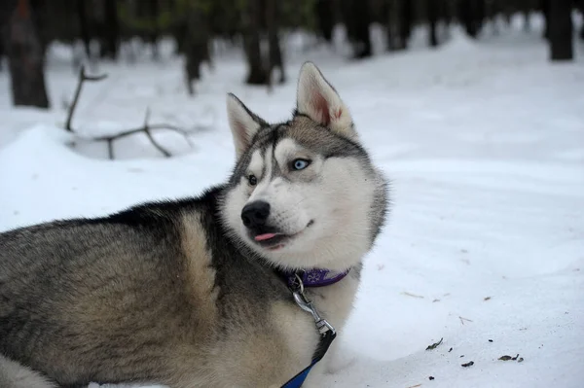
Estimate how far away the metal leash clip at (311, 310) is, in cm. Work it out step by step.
Endpoints: (295, 274), (334, 335)
Real size ≈ 37.4 cm
Size in the image = √((334 − 295)² + (335 − 274)²) = 72 px
Focal length ≈ 520 px
Distance from the camera = focal length × real size ÷ size in the image = 520 × 37.4 ÷ 72 = 270.1 cm
